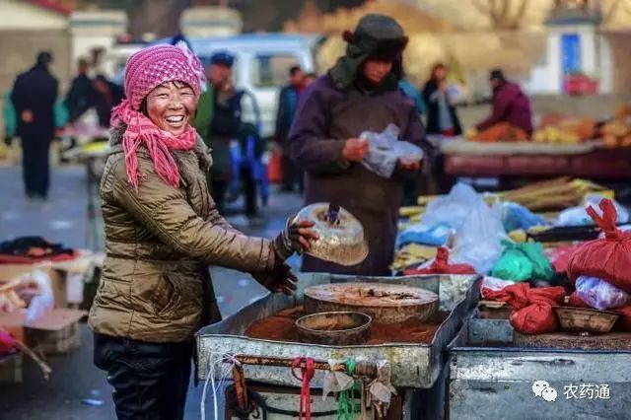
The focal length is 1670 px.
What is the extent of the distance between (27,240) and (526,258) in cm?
523

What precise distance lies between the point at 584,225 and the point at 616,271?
4.11 metres

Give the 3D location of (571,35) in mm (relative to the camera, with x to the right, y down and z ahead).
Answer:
(5687, -3890, 37181)

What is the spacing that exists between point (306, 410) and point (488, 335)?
1382 mm

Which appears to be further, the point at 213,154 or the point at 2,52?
the point at 2,52

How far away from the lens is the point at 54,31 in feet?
128

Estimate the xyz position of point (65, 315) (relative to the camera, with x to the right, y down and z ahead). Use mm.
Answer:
(-1570, 666, 10510)

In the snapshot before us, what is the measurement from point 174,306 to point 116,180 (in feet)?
1.69

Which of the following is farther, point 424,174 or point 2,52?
point 2,52

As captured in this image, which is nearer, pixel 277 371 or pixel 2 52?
pixel 277 371

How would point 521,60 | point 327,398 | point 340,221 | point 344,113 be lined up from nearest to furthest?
point 327,398, point 340,221, point 344,113, point 521,60

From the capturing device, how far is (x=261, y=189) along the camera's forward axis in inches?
827

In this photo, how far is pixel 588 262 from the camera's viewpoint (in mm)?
6094

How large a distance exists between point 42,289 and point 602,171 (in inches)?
302

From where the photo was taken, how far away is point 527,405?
5.36m

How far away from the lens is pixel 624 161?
1676 centimetres

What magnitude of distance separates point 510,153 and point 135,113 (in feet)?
38.8

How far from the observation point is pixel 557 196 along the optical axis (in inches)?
483

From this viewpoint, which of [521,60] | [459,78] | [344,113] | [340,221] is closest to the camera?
[340,221]

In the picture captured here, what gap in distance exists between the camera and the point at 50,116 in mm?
23862

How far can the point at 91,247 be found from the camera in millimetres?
17080

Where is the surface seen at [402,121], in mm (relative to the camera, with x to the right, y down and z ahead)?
(477, -482, 9139)

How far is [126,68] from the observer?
587 centimetres
